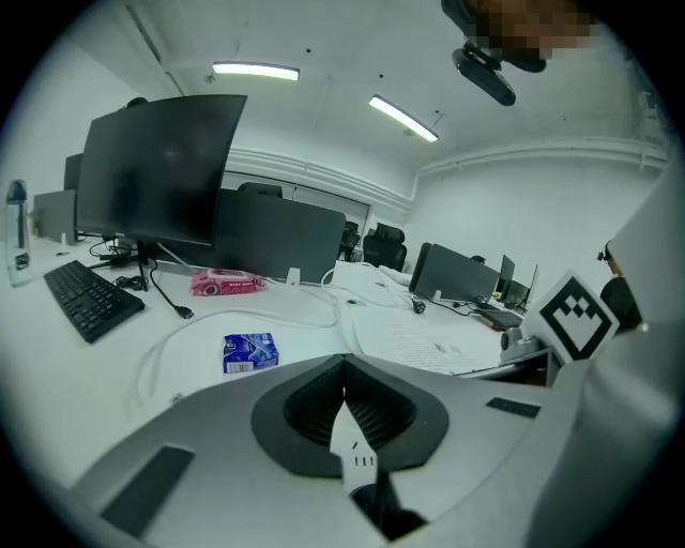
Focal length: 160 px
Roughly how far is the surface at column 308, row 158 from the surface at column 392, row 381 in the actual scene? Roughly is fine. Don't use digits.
three hundred thirty-eight centimetres
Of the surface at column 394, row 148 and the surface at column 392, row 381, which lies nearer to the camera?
the surface at column 392, row 381
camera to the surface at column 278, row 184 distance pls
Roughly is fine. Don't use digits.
three hundred one centimetres
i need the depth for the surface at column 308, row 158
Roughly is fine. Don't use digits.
two hundred fifty-six centimetres
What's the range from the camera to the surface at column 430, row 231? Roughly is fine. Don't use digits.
three hundred four centimetres
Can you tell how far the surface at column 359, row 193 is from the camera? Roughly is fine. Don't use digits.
three hundred twenty-two centimetres
